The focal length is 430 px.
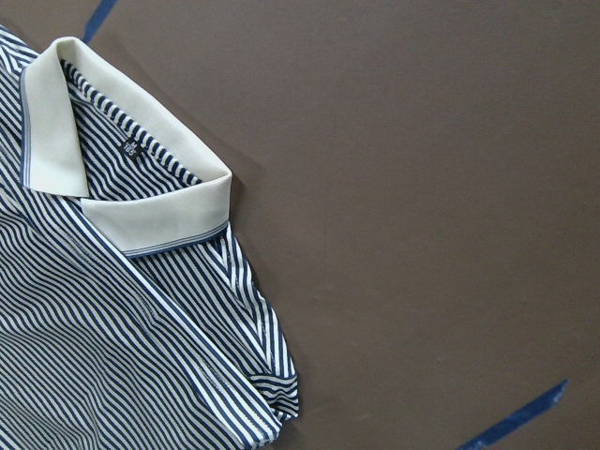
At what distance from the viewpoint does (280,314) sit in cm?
32.0

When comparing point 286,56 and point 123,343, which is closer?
point 286,56

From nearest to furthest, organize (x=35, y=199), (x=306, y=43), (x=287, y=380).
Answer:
(x=306, y=43) → (x=287, y=380) → (x=35, y=199)

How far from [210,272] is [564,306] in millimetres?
238

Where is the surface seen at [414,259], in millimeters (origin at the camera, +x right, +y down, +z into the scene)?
(75, 24, 287)

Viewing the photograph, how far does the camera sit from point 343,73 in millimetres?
278

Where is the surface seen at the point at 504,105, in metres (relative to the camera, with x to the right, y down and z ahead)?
(0.121, -0.070, 0.258)

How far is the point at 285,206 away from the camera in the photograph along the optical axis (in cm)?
30.5

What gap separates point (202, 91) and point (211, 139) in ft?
0.110

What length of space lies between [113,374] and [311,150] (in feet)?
0.829

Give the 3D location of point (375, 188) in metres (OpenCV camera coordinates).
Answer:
(0.049, -0.023, 0.286)

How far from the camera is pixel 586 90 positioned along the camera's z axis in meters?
0.245

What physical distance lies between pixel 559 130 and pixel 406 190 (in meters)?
0.093

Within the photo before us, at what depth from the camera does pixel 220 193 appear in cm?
30.6

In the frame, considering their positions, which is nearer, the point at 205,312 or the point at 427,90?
the point at 427,90

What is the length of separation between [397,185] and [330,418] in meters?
0.180

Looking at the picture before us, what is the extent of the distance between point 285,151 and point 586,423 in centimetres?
26.4

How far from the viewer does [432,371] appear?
0.974ft

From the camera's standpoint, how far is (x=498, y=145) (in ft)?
0.861

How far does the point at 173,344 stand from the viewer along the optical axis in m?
0.341

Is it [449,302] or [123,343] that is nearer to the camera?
[449,302]

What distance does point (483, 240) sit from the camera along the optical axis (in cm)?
27.4

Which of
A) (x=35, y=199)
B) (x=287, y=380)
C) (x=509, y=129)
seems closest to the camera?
(x=509, y=129)
